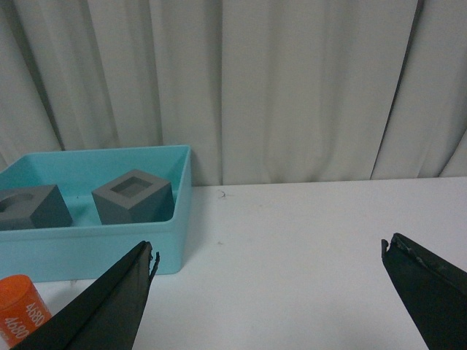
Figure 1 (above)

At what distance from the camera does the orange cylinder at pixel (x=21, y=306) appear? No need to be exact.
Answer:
About 302 millimetres
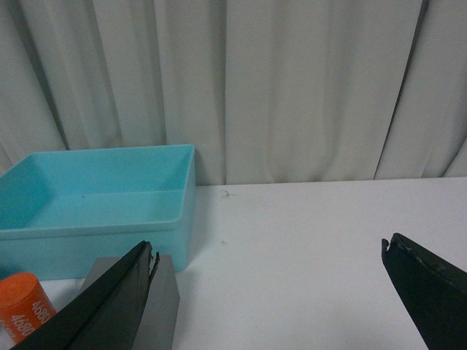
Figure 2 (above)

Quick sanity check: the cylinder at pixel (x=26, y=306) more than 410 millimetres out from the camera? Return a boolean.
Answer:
False
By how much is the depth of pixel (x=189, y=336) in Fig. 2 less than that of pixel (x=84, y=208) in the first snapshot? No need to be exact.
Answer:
215 millimetres
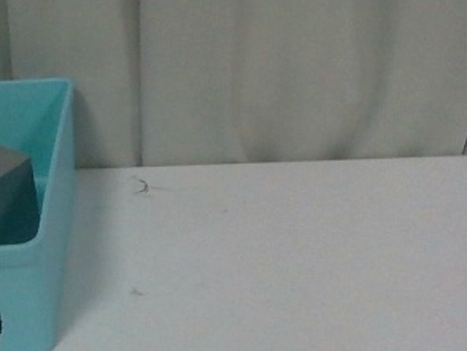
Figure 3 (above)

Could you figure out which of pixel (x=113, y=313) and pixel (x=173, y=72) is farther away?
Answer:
Pixel (x=173, y=72)
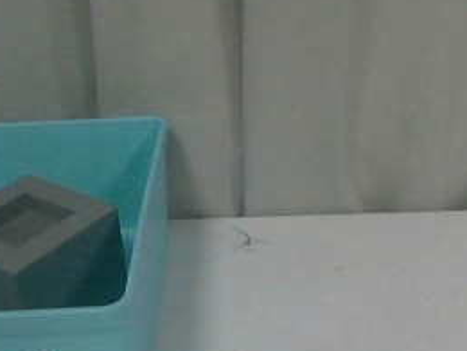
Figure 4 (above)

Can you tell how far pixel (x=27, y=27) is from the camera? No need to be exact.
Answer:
About 536 millimetres
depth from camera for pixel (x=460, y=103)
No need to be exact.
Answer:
About 568 millimetres
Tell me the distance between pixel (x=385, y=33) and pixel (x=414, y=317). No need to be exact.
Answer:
About 210 millimetres
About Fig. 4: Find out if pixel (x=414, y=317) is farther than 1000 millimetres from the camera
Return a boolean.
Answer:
False
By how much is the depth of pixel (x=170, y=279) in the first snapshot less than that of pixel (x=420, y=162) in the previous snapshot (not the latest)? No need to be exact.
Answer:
229 millimetres
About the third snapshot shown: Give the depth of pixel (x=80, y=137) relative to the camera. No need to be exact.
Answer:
About 595 millimetres
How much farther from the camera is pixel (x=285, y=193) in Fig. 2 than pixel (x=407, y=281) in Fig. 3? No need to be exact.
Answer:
91 millimetres
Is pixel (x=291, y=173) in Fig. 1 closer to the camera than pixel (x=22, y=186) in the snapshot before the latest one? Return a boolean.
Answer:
False
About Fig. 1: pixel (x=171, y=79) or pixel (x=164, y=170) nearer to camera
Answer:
Pixel (x=171, y=79)
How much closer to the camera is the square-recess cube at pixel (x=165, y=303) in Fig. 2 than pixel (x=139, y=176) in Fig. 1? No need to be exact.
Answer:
189 millimetres
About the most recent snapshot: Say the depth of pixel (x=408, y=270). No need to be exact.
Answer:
About 548 millimetres
